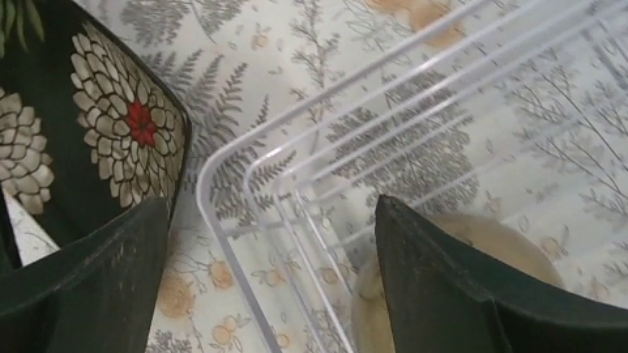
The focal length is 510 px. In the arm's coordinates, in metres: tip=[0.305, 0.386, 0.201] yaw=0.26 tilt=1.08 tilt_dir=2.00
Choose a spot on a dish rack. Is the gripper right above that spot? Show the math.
Dish rack: at (546, 126)
Going straight down, the gripper lands at: (361, 223)
Offset right in the picture ≈ 0.108 m
Offset up in the picture ≈ 0.055 m
Picture right, in the arm's axes = (cos(yaw), sin(yaw)) = (cos(0.26), sin(0.26)) = (0.966, 0.257)
Picture up, in the arm's axes = (-sin(yaw), cos(yaw)) = (-0.257, 0.966)
Move = offset right × picture right + offset up × picture up = 0.108 × (0.966, 0.257) + 0.055 × (-0.257, 0.966) = (0.090, 0.081) m
Target = tip + move = (0.305, 0.386) + (0.090, 0.081) = (0.395, 0.467) m
Length of the move = √(0.090² + 0.081²) = 0.121 m
Lined up (within 0.02 m)? 0.121 ≥ 0.02, so no
